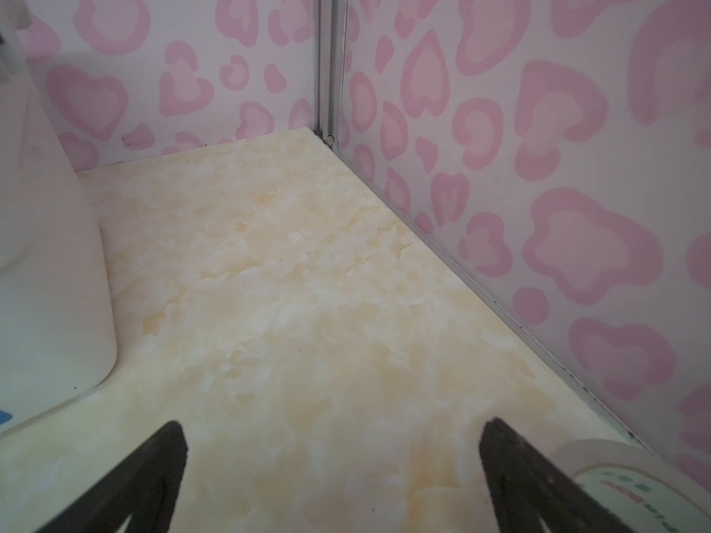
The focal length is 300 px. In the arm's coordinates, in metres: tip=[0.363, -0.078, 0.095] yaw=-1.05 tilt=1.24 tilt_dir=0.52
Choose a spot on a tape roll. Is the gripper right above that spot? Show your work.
Tape roll: pixel (627, 484)
Spot straight below the gripper: (325, 495)
Offset right in the image ~ 0.137 m
Offset up in the image ~ -0.002 m
Image right, in the arm's axes = (cos(yaw), sin(yaw)) = (cos(-1.05), sin(-1.05)) = (0.498, -0.867)
Image up, in the arm's axes = (-sin(yaw), cos(yaw)) = (0.867, 0.498)
Move = offset right * image right + offset up * image up = 0.137 * (0.498, -0.867) + (-0.002) * (0.867, 0.498) = (0.066, -0.120) m
Goal = tip + move = (0.363, -0.078) + (0.066, -0.120) = (0.429, -0.198) m
Length of the move = sqrt(0.066**2 + (-0.120)**2) = 0.137 m
Lined up (within 0.02 m)? 0.137 >= 0.02, so no
